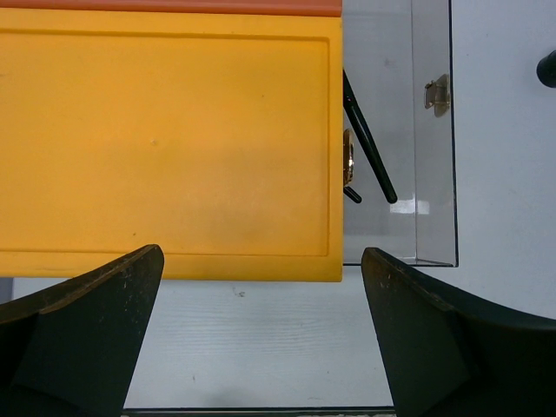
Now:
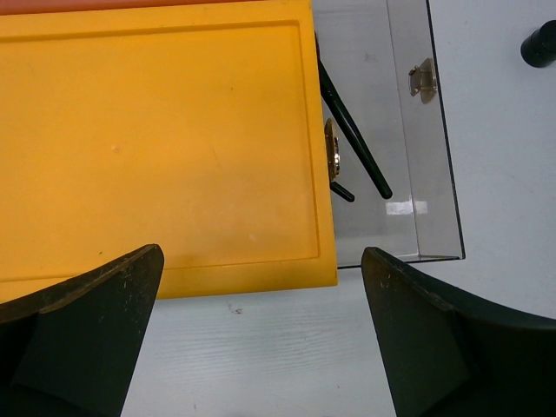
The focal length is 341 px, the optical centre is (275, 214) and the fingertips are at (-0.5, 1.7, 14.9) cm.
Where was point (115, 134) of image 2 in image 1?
[154, 128]
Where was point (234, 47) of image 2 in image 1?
[268, 57]
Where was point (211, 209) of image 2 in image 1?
[235, 204]
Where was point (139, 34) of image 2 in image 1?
[183, 37]
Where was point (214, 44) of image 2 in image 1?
[249, 53]
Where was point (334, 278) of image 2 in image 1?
[338, 275]
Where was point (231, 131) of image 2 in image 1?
[259, 134]
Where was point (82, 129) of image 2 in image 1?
[124, 120]
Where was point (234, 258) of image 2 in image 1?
[251, 250]
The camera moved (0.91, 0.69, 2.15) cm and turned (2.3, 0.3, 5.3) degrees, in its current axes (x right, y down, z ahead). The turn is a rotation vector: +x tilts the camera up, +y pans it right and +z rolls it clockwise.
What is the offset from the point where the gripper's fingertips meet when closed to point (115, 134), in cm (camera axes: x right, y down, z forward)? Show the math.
Match in image 1: (154, 128)
Lens distortion: small
With the camera's turn undone = (154, 128) rotated by (-2.3, -0.3, -5.3) degrees = (146, 154)
Shift in x = 146 - 115 = 31 px
Pixels from centre = 146 - 275 = -129 px
Depth = (focal length × move right - pixels from centre × move ahead) / shift = (341 × 0.91 - (-129) × 2.15) / 31 = (310.31 - (-277.35)) / 31 = 587.66 / 31 = 19.0 cm
Right of the camera = (x - centre x) × depth / focal length = (115 - 275) × 19.0 / 341 = -8.9 cm
Down from the camera = (y - centre y) × depth / focal length = (134 - 214) × 19.0 / 341 = -4.5 cm
Offset = (right, down, depth) - fingertips = (-8.9, -4.5, 19.0) - (-0.5, 1.7, 14.9) = (-8.4, -6.2, 4.1) cm
Between the fingers? no
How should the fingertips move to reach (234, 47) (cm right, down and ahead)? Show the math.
Match in image 1: (268, 57)
Lens distortion: small
With the camera's turn undone = (268, 57) rotated by (-2.3, -0.3, -5.3) degrees = (253, 75)
Shift in y = 75 - 47 = 28 px
Pixels from centre = 75 - 214 = -139 px
Depth = (focal length × move down - pixels from centre × move ahead) / shift = (341 × 0.69 - (-139) × 2.15) / 28 = (235.29 - (-298.85)) / 28 = 534.14 / 28 = 19.1 cm
Right of the camera = (x - centre x) × depth / focal length = (234 - 275) × 19.1 / 341 = -2.3 cm
Down from the camera = (y - centre y) × depth / focal length = (47 - 214) × 19.1 / 341 = -9.4 cm
Offset = (right, down, depth) - fingertips = (-2.3, -9.4, 19.1) - (-0.5, 1.7, 14.9) = (-1.8, -11.1, 4.2) cm
Between the fingers? no
